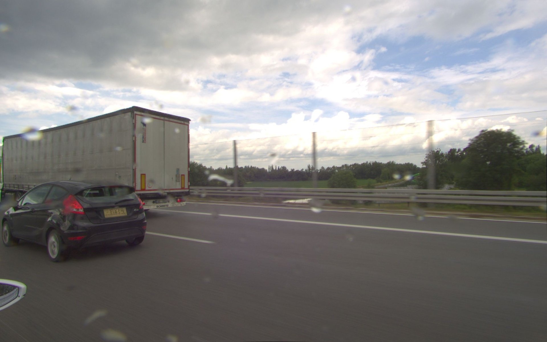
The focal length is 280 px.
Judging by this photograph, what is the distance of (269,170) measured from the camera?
17.9m

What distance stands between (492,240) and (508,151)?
170 feet

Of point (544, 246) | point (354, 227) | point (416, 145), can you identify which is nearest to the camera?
point (544, 246)

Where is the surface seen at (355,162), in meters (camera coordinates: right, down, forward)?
(4.41, -0.71, 15.12)

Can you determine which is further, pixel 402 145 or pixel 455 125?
pixel 402 145

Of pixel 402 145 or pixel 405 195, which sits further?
pixel 402 145

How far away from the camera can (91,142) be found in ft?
38.5

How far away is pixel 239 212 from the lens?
1272 cm

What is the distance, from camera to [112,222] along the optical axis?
4.40 metres

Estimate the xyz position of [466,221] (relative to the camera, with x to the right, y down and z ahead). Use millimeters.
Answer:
(6628, 1510, 9633)

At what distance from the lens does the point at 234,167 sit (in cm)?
1977

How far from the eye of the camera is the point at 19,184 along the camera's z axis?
624 inches

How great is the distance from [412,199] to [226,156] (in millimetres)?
12407

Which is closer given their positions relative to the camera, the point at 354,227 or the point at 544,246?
the point at 544,246

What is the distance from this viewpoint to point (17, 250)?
601 centimetres

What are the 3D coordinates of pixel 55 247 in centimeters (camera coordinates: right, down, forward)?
(-401, 126, 514)

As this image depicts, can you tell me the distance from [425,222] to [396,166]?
472 centimetres

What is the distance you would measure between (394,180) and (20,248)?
46.5 ft

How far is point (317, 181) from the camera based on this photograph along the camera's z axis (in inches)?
648

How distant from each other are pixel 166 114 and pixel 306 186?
9283 millimetres

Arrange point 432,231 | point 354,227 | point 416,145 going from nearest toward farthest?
point 432,231
point 354,227
point 416,145

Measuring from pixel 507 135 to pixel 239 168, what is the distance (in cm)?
4830

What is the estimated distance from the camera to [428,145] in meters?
13.2
